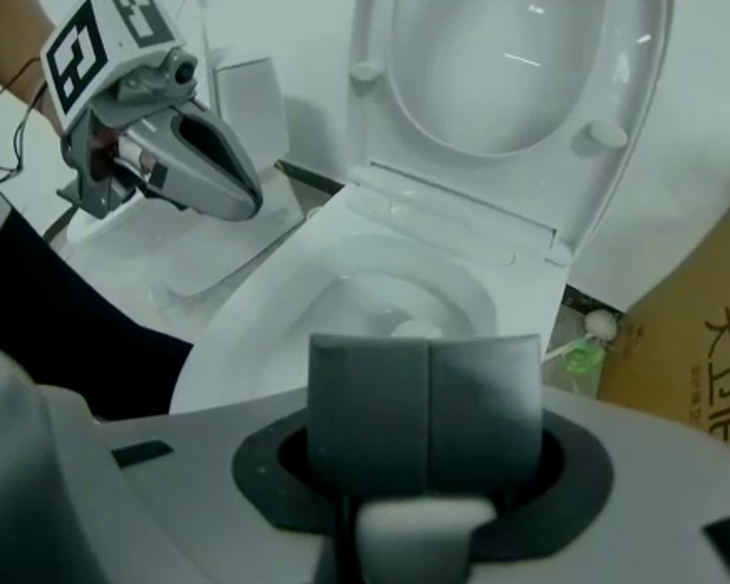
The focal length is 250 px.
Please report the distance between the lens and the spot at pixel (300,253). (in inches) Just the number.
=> 14.0
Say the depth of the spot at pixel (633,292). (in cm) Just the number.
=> 47.7
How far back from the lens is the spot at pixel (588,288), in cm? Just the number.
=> 57.7
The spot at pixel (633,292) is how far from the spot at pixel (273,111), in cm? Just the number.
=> 119.3
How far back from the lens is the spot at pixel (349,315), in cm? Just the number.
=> 48.1
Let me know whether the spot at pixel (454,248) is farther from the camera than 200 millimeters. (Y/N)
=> Y
